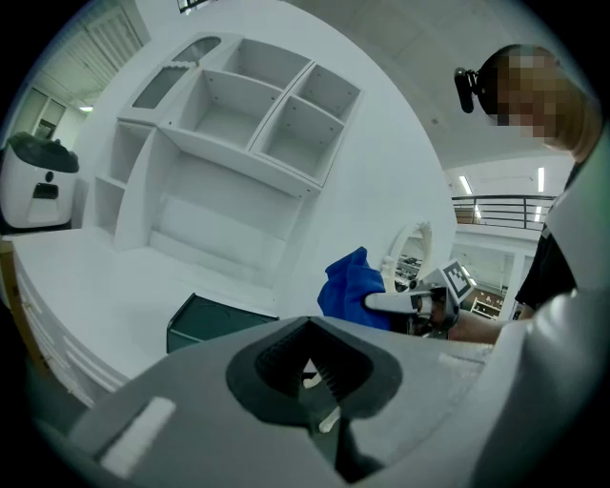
Is distance camera to the cloth at (348, 285) smaller than 40cm?
Answer: Yes.
How far off is the box at (214, 322) from whoever took this picture? A rough figure will do.
Answer: Roughly 27cm.
Distance from camera to the spot at pixel (379, 277): does it exceed 10cm?
Answer: Yes.
Any idea how far the cloth at (348, 285) is from the box at (214, 322)? A rough figure will do.
Answer: Roughly 30cm.
